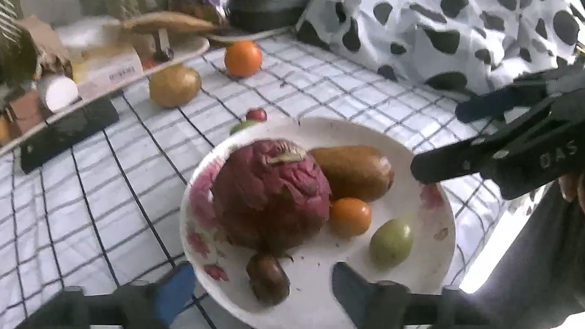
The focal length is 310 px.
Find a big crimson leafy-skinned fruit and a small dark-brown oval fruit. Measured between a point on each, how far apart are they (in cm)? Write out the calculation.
Big crimson leafy-skinned fruit: at (270, 195), depth ≈ 17.0 cm
Small dark-brown oval fruit: at (267, 278), depth ≈ 17.1 cm
Offset in the image plane ≈ 4.7 cm
Depth offset = 17.1 − 17.0 = 0.1 cm
Total distance = √(offset in the image plane² + depth offset²) = √(4.7² + 0.1²) = 4.7 cm
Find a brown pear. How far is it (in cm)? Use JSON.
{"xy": [352, 172], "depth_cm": 22.0}
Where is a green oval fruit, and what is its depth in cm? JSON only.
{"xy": [391, 242], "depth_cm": 19.1}
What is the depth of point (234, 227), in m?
0.18
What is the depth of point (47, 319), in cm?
6.8
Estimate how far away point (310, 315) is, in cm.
18.0
